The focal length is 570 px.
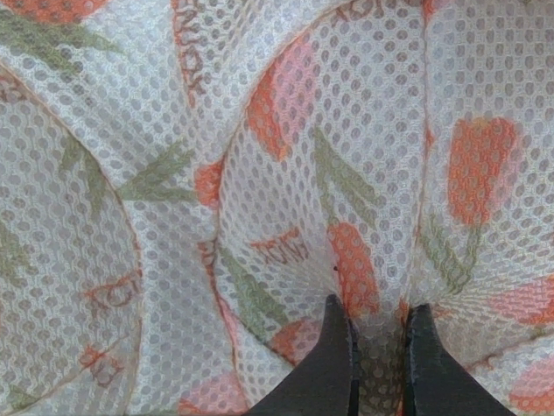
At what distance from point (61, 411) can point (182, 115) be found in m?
0.073

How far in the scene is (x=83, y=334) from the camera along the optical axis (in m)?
0.139

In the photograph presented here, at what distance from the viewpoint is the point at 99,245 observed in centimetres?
14.0

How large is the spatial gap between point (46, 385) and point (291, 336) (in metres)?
0.056

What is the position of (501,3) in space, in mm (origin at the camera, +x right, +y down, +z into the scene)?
(46, -42, 113)

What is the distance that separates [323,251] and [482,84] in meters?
0.050

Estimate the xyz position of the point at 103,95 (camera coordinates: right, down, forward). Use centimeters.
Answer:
(-3.8, -2.5, 14.1)

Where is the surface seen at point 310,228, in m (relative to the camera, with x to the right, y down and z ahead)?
(0.008, 0.005, 0.131)

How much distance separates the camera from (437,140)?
0.115 metres

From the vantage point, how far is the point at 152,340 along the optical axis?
0.477ft

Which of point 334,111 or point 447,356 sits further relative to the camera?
point 334,111

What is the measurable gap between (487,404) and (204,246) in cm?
8.9

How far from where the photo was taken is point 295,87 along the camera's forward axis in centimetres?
12.8

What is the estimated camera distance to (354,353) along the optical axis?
4.01 inches

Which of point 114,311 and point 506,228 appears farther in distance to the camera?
point 114,311

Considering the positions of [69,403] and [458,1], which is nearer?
[458,1]

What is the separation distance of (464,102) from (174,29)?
0.068 m

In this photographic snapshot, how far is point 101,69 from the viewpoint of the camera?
14.0 cm

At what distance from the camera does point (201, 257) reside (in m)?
0.149

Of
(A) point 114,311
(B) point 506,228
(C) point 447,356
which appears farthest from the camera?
(A) point 114,311

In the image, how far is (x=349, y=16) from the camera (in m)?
0.121

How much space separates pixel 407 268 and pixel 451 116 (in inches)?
1.34

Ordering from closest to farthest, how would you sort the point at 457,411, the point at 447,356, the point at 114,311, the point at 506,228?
the point at 457,411 < the point at 447,356 < the point at 506,228 < the point at 114,311
